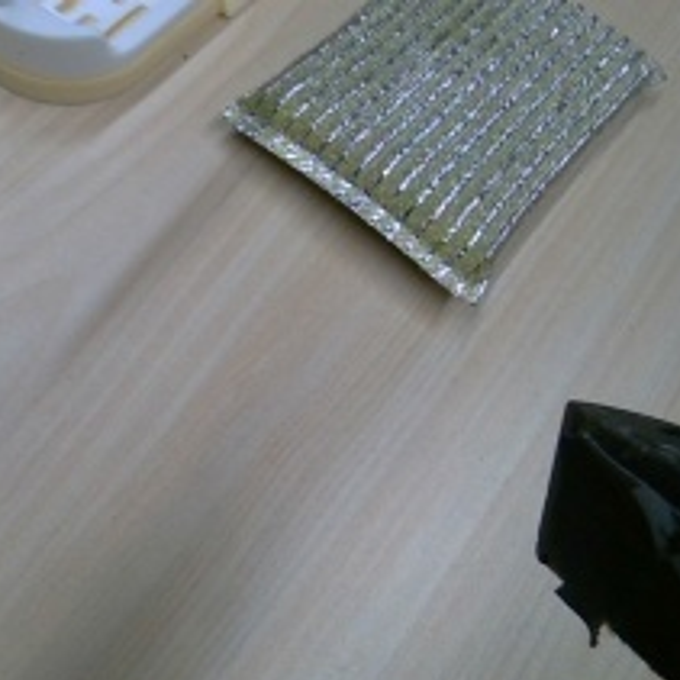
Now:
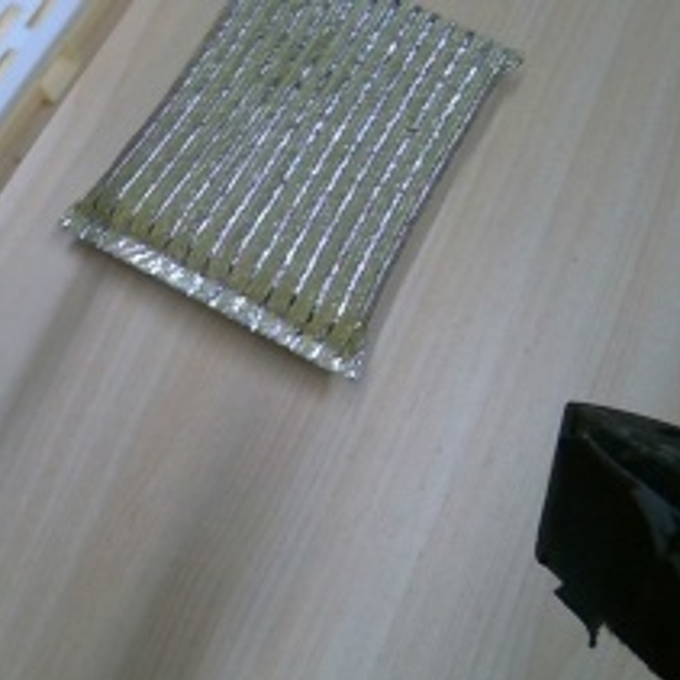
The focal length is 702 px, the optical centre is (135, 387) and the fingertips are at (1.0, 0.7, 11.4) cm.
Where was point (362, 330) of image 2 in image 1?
[490, 261]
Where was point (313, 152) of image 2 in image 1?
[471, 99]
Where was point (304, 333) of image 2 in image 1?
[435, 253]
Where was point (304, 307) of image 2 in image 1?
[441, 229]
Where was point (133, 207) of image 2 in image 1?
[297, 109]
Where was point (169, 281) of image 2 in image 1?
[317, 181]
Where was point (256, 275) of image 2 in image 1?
[402, 190]
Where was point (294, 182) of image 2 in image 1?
[450, 119]
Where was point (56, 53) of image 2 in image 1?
out of view
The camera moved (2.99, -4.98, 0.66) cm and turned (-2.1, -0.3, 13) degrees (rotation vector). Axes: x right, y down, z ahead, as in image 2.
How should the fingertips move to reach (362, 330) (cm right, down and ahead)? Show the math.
In image 1: (490, 261)
Lens distortion: small
Without the rotation = (490, 261) rotated by (2.1, 0.3, -13) degrees = (457, 156)
Parallax in y = 156 - 330 = -174 px
Pixels from centre = 156 - 387 = -231 px
Depth = (focal length · move down - pixels from centre · move ahead) / parallax = (702 · (-4.98) - (-231) · 0.66) / (-174) = (-3495.96 - (-152.46)) / (-174) = -3343.5 / (-174) = 19.2 cm
Right of the camera = (x - centre x) · depth / focal length = (362 - 135) · 19.2 / 702 = 6.2 cm
Down from the camera = (y - centre y) · depth / focal length = (330 - 387) · 19.2 / 702 = -1.6 cm
Offset = (right, down, depth) - fingertips = (6.2, -1.6, 19.2) - (1.0, 0.7, 11.4) = (5.2, -2.3, 7.8) cm
Would closing now pinch that exact spot? no
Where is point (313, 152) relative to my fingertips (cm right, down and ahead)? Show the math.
In image 1: (471, 99)
Lens distortion: small
Without the rotation = (471, 99) rotated by (2.1, 0.3, -13) degrees = (404, -3)
Parallax in y = -3 - 152 = -155 px
Pixels from centre = -3 - 387 = -390 px
Depth = (focal length · move down - pixels from centre · move ahead) / parallax = (702 · (-4.98) - (-390) · 0.66) / (-155) = (-3495.96 - (-257.4)) / (-155) = -3238.56 / (-155) = 20.9 cm
Right of the camera = (x - centre x) · depth / focal length = (313 - 135) · 20.9 / 702 = 5.3 cm
Down from the camera = (y - centre y) · depth / focal length = (152 - 387) · 20.9 / 702 = -7.0 cm
Offset = (right, down, depth) - fingertips = (5.3, -7.0, 20.9) - (1.0, 0.7, 11.4) = (4.3, -7.7, 9.5) cm
Would closing now pinch that exact spot? no
